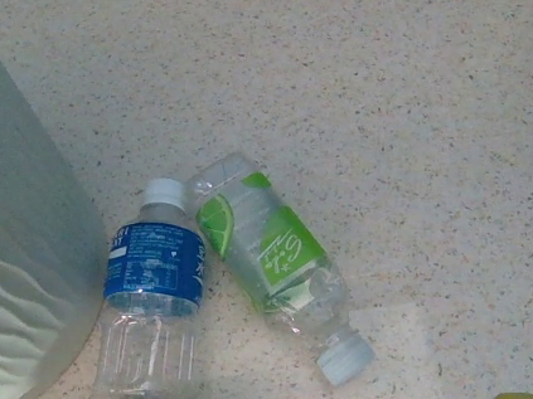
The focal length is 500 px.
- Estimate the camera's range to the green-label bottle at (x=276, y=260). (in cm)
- 30 cm.
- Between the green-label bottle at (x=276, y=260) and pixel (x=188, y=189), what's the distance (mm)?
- 81 mm.
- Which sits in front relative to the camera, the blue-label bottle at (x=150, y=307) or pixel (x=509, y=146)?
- The blue-label bottle at (x=150, y=307).
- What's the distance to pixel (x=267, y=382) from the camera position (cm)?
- 32 cm.
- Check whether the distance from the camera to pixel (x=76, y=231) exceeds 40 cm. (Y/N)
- N.
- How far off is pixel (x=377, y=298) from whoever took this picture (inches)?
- 13 in.
